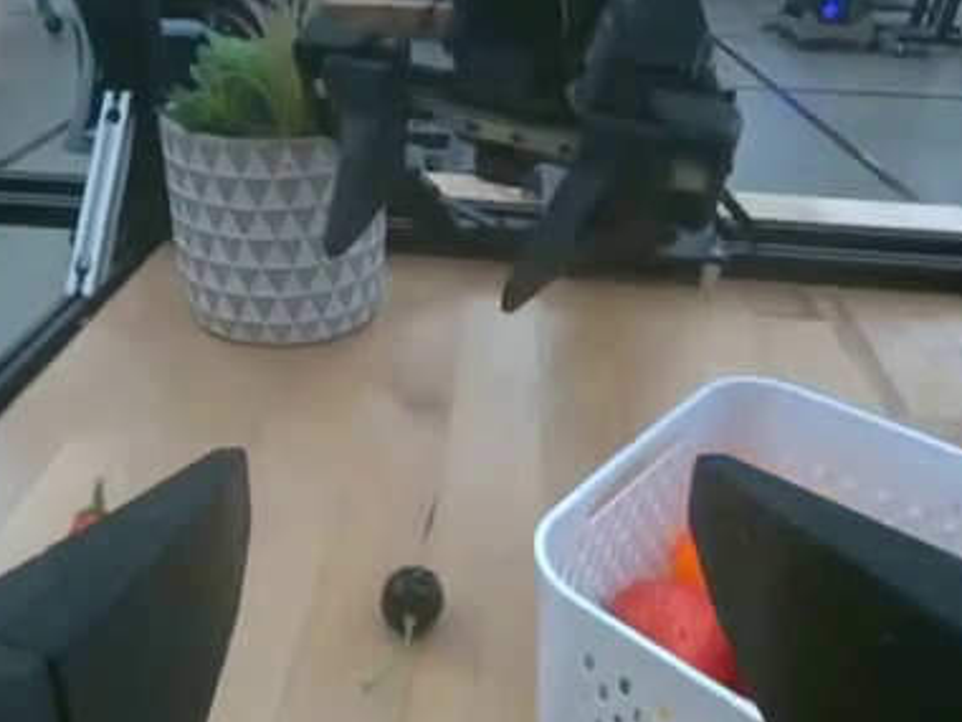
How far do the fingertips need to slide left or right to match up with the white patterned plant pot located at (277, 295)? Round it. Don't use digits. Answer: Left eight centimetres
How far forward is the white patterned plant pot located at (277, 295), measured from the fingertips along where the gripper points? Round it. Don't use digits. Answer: Thirty-seven centimetres
